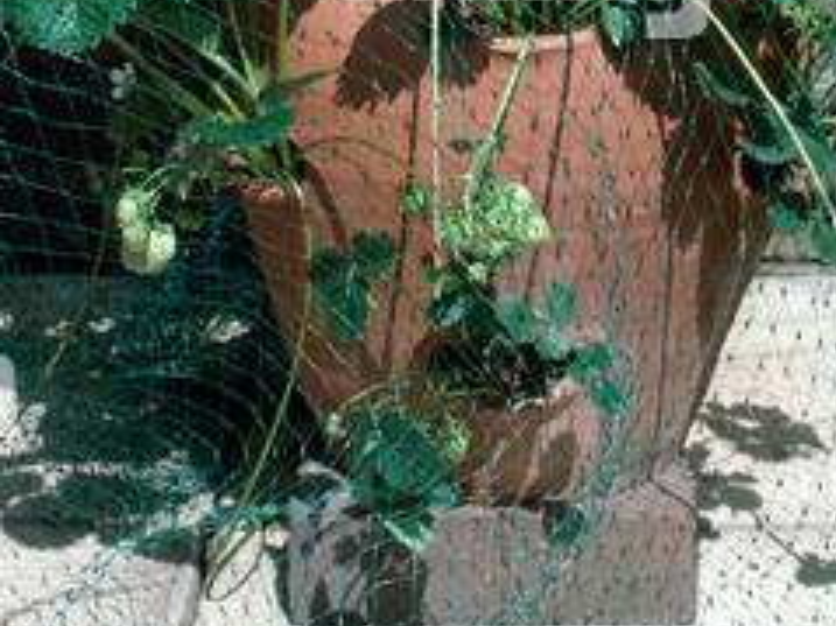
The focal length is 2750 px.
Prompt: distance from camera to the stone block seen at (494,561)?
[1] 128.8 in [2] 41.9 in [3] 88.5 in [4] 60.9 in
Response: 4

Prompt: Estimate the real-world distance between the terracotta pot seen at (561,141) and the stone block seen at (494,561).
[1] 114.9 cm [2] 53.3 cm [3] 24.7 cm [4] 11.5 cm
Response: 3

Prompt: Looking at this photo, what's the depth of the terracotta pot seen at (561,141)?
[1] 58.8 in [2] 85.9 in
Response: 1

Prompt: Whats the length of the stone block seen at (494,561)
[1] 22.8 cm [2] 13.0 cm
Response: 1

